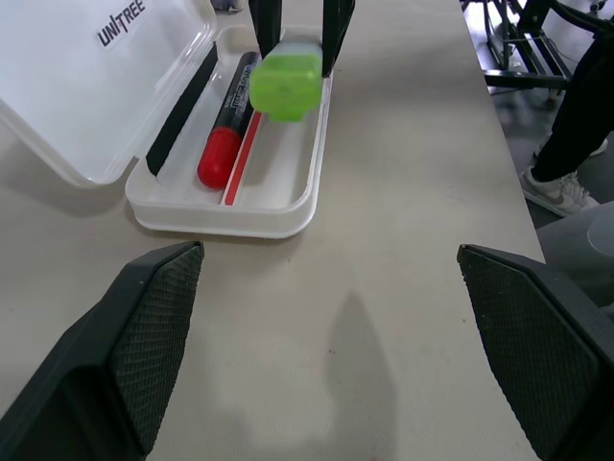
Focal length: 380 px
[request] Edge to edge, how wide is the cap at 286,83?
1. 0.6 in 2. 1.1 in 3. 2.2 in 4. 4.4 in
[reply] 2
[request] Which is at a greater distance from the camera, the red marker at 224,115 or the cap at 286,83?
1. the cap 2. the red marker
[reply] 2
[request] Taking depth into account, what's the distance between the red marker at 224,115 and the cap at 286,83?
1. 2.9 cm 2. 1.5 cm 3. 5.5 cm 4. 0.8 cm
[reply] 3
